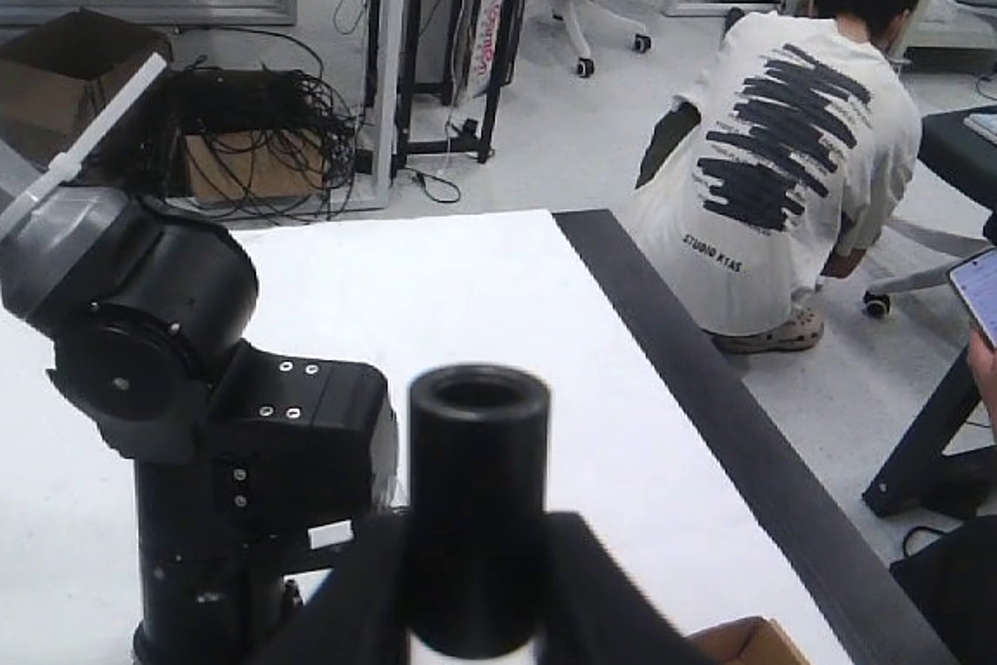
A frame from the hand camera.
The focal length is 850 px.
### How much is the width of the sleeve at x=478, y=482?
Something like 17 mm.

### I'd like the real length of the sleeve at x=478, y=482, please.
37 mm or so.

